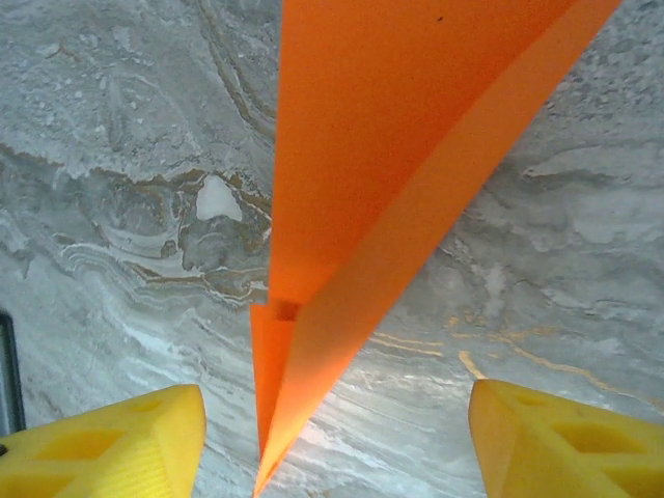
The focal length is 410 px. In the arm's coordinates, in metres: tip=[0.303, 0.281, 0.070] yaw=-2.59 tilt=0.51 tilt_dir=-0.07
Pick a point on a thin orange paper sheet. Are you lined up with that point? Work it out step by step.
Thin orange paper sheet: pixel (407, 98)
Spot straight below the gripper: (398, 329)
Error right in the picture ≈ 0.003 m
Error up in the picture ≈ 0.076 m
Picture right, in the arm's axes = (cos(yaw), sin(yaw)) = (cos(-2.59), sin(-2.59)) = (-0.852, -0.524)
Picture up, in the arm's axes = (-sin(yaw), cos(yaw)) = (0.524, -0.852)
Move = error right × picture right + error up × picture up = 0.003 × (-0.852, -0.524) + 0.076 × (0.524, -0.852) = (0.037, -0.066) m
Goal = tip + move = (0.303, 0.281) + (0.037, -0.066) = (0.340, 0.215) m
Length of the move = √(0.037² + (-0.066)²) = 0.076 m
Lined up (within 0.02 m)? 0.076 ≥ 0.02, so no
